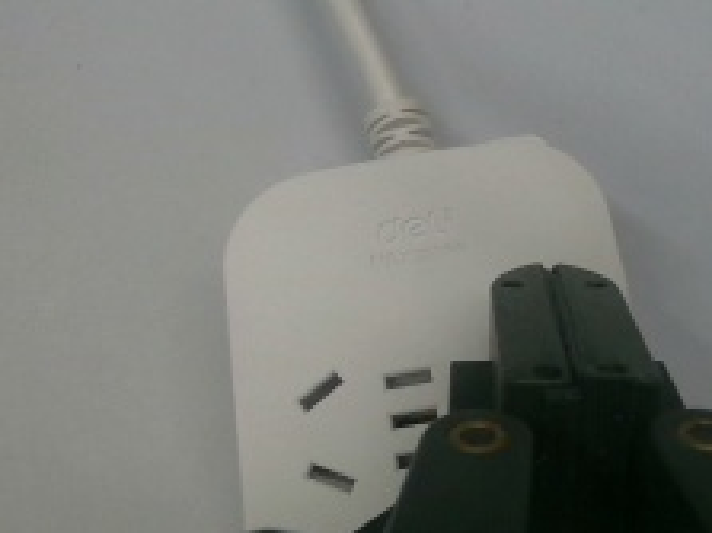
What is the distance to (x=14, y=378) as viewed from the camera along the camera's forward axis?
156mm

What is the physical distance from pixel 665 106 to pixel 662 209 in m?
0.03

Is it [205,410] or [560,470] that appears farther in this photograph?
[205,410]

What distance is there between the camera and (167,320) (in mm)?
155

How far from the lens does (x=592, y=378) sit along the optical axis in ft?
0.23

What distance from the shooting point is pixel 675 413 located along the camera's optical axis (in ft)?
0.23

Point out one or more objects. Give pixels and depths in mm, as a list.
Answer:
- power strip (413, 330): 113 mm

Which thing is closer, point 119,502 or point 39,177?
point 119,502

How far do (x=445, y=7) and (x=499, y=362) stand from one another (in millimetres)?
116

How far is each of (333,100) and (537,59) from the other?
0.05m

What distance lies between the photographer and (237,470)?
0.14 m

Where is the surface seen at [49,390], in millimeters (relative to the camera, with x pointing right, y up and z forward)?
(-62, -26, 154)

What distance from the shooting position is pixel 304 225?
12.2cm

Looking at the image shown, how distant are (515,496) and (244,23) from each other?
0.14m

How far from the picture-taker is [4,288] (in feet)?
0.53

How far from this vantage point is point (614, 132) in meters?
0.15

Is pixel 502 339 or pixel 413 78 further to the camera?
pixel 413 78

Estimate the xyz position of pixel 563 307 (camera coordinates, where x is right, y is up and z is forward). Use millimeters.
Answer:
(26, -5, 84)
